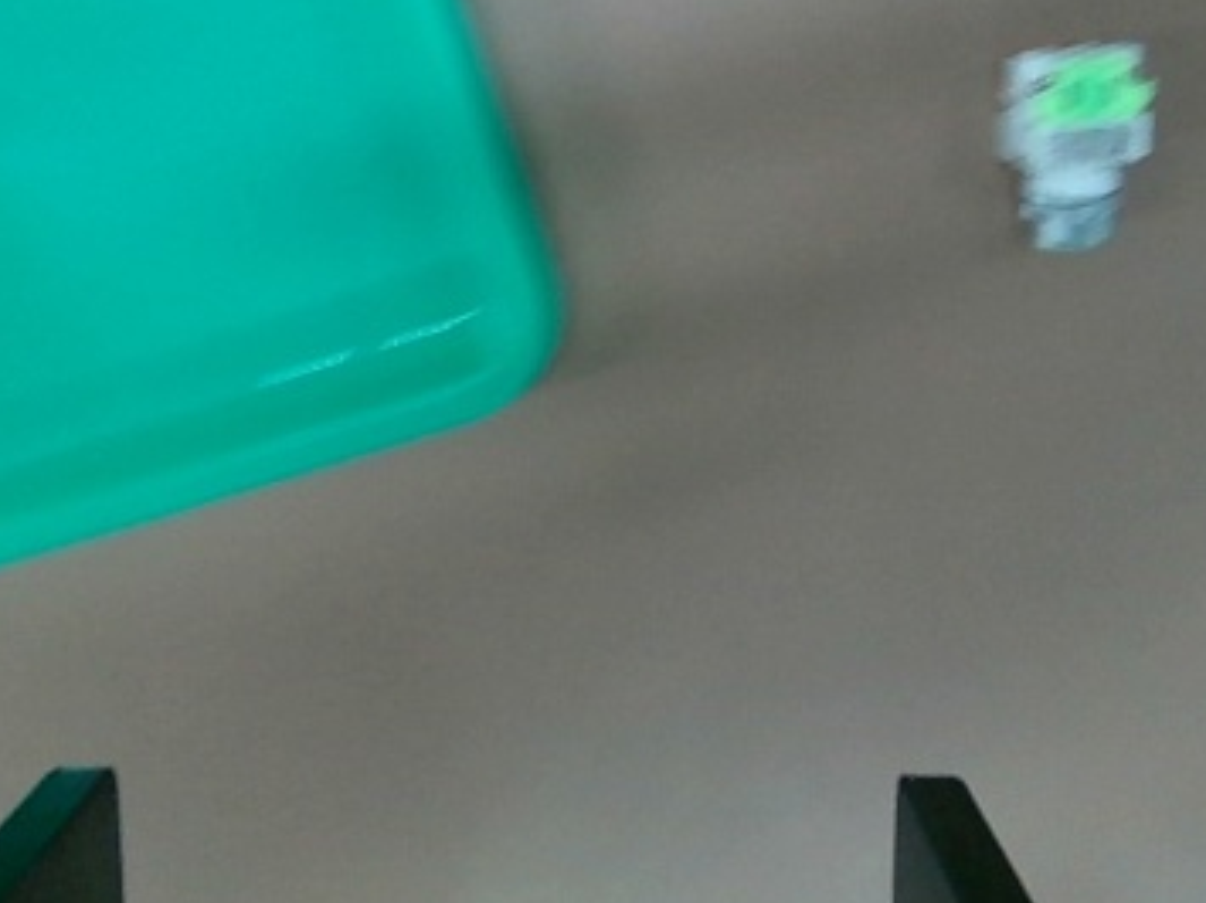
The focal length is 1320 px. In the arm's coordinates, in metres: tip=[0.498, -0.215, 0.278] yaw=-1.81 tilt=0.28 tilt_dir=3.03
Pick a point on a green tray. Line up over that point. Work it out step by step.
Green tray: pixel (8, 164)
Going straight down, the gripper lands at: (525, 198)
Error right in the image ≈ -0.164 m
Error up in the image ≈ 0.014 m
Image right, in the arm's axes = (cos(yaw), sin(yaw)) = (cos(-1.81), sin(-1.81)) = (-0.237, -0.972)
Image up, in the arm's axes = (-sin(yaw), cos(yaw)) = (0.972, -0.237)
Move = error right × image right + error up × image up = -0.164 × (-0.237, -0.972) + 0.014 × (0.972, -0.237) = (0.052, 0.156) m
Goal = tip + move = (0.498, -0.215) + (0.052, 0.156) = (0.550, -0.059) m
Length of the move = √(0.052² + 0.156²) = 0.164 m
Lined up to begin with (within 0.02 m)? 0.164 ≥ 0.02, so no
